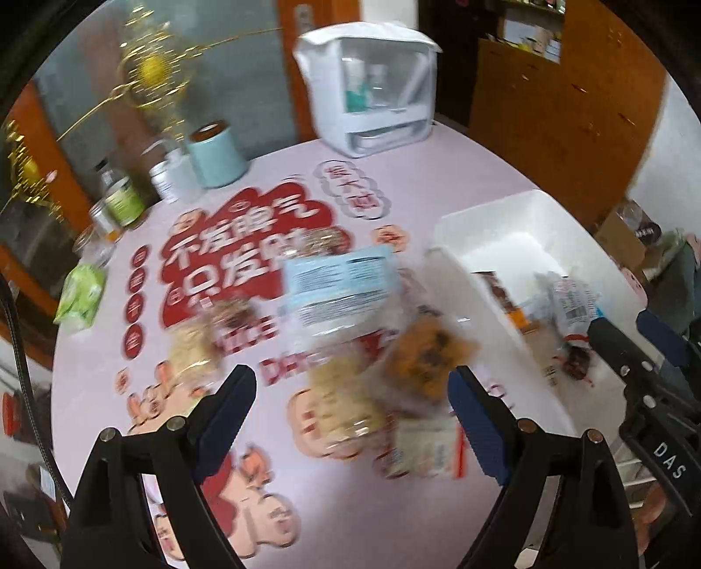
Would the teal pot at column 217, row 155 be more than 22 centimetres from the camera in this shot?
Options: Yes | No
Yes
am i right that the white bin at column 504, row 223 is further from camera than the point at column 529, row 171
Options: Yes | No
No
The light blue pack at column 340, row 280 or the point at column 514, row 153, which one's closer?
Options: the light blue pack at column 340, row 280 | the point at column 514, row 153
the light blue pack at column 340, row 280
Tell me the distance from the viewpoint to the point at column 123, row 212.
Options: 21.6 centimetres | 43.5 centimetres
43.5 centimetres
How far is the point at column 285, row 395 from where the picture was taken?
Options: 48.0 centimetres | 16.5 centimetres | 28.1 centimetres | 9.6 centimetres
28.1 centimetres
